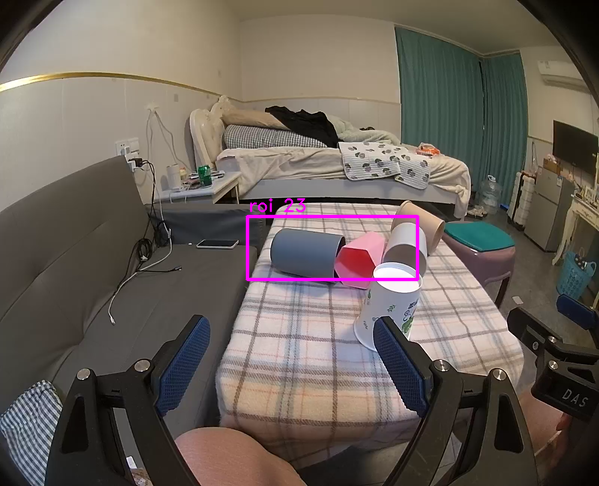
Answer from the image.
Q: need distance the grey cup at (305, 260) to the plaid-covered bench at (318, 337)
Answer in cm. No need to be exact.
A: 11 centimeters
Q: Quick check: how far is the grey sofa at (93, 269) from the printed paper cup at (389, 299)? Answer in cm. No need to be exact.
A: 82 centimeters
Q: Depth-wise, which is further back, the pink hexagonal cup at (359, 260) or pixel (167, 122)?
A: pixel (167, 122)
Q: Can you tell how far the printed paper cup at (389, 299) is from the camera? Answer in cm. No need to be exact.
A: 20 centimeters
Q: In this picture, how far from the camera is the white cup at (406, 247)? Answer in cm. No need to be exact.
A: 30 centimeters
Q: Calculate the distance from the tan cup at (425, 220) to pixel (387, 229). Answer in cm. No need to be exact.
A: 13 centimeters
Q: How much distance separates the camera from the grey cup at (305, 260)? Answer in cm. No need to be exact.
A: 32 centimeters
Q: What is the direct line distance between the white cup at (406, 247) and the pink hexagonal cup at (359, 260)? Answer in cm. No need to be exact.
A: 7 centimeters
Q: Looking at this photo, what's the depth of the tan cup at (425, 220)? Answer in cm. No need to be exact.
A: 37 centimeters
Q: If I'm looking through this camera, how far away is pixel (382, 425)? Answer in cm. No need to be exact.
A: 16 centimeters
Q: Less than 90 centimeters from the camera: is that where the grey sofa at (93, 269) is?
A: yes
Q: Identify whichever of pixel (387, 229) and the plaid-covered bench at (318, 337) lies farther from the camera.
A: pixel (387, 229)
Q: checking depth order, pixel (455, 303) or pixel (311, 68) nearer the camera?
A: pixel (455, 303)
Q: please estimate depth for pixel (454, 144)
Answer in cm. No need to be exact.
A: 246 centimeters
